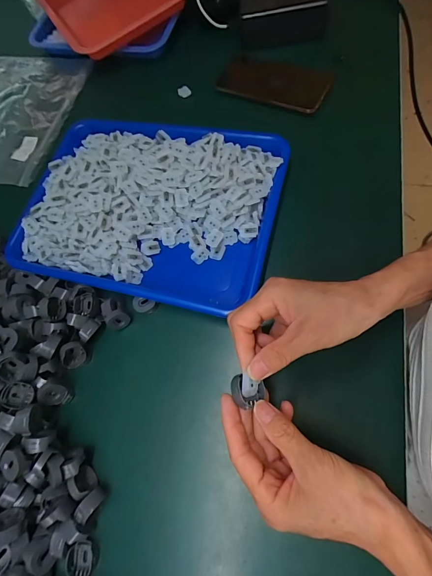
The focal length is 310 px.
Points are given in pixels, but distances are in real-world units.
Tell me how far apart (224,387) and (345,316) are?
157 millimetres

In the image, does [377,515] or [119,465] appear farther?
[119,465]

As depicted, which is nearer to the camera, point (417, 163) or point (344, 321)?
point (344, 321)

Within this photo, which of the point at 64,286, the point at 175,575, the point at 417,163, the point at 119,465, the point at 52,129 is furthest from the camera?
the point at 417,163

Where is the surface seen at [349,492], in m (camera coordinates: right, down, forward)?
(0.087, 0.134, 0.204)

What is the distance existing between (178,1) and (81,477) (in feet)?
2.18

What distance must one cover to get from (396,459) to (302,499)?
125 mm

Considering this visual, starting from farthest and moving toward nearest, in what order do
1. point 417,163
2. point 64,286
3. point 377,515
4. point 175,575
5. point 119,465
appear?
point 417,163
point 64,286
point 119,465
point 175,575
point 377,515

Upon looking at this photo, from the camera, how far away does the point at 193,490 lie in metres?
0.30

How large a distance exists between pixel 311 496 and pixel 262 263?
22.0 centimetres

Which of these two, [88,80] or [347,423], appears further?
[88,80]

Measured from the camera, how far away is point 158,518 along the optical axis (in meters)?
0.29

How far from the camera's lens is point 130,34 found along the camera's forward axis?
494mm

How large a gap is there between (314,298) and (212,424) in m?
0.17

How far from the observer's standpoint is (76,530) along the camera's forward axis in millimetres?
280

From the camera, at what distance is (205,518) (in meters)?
0.29

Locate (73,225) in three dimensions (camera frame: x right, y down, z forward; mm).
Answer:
(-180, -78, 388)

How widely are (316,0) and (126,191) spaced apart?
0.38 meters

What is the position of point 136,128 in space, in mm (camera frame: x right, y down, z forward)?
(-115, -230, 442)

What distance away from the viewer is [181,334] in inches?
13.88

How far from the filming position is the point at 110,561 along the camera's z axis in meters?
0.29

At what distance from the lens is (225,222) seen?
37.4cm

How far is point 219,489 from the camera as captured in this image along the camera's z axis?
0.970 feet
